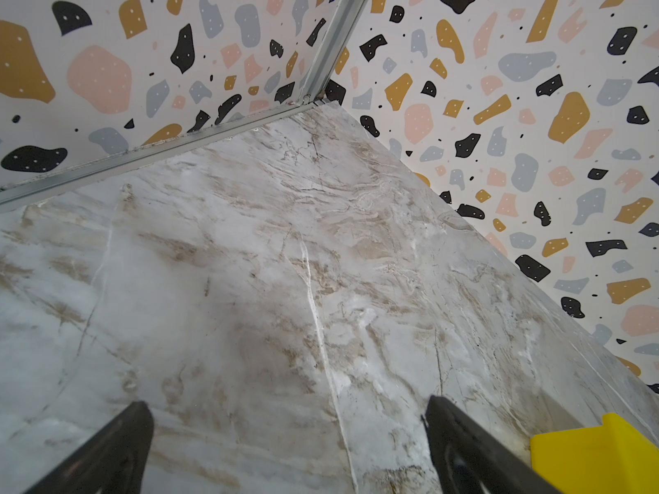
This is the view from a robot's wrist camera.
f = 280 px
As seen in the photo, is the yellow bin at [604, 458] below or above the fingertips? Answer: below
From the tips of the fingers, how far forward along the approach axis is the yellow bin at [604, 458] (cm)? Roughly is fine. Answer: ~7 centimeters
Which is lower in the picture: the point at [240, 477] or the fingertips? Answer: the point at [240, 477]
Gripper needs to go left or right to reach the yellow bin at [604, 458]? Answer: right
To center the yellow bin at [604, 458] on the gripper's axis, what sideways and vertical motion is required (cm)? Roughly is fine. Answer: right by 26 centimeters and down by 15 centimeters
